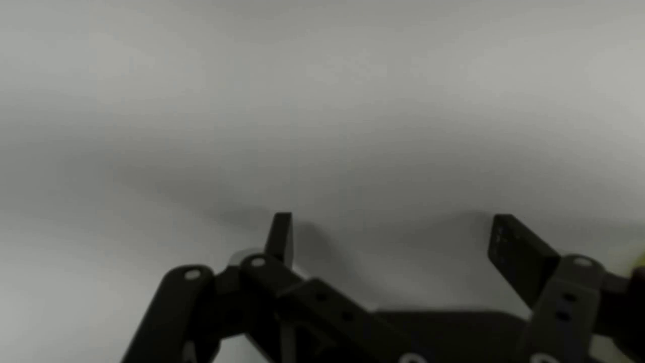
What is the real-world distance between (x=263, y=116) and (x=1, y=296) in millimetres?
155

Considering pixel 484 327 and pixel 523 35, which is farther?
pixel 523 35

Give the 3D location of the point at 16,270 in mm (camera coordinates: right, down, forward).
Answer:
(-148, 42, 178)

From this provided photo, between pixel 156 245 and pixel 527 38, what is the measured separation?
0.190 m

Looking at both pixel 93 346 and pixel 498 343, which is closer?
pixel 498 343

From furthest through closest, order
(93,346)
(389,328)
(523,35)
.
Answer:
(93,346)
(523,35)
(389,328)

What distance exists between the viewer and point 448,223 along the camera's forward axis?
16.7cm

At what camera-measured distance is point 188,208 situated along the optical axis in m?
0.172

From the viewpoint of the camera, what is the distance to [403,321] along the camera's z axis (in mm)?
91

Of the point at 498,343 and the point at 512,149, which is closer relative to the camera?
the point at 498,343

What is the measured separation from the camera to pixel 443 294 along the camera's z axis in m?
0.170

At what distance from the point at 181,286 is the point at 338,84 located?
0.105m

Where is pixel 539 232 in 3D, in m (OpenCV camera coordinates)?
(0.097, 0.022, 0.166)

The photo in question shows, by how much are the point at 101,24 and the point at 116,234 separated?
9.5cm

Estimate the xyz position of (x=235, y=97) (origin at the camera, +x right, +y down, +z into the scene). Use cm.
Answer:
(-4.0, -3.9, 16.6)

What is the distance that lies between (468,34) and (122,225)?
0.585 ft

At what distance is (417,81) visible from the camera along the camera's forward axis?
162 millimetres

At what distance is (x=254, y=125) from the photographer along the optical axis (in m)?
0.167

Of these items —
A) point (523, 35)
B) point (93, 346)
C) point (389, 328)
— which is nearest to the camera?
point (389, 328)

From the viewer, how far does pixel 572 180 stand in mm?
163

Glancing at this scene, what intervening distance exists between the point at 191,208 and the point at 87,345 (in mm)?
86

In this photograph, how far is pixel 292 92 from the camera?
16.5cm

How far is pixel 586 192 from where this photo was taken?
16.3cm
